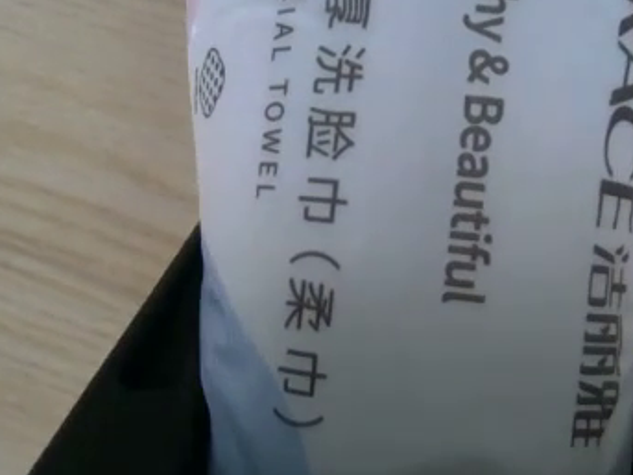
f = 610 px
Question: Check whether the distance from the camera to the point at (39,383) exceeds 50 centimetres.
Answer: no

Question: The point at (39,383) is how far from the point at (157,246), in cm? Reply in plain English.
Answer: The actual distance between the point at (157,246) and the point at (39,383) is close to 5.9 centimetres.

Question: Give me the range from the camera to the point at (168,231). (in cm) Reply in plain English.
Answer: The point at (168,231) appears at a camera distance of 20.9 centimetres.

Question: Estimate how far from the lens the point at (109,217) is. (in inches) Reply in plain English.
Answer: The point at (109,217) has a depth from the camera of 8.3 inches.

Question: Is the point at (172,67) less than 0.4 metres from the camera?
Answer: yes

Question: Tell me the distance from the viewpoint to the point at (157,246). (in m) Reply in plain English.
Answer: From the viewpoint of this photo, the point at (157,246) is 0.209 metres away.

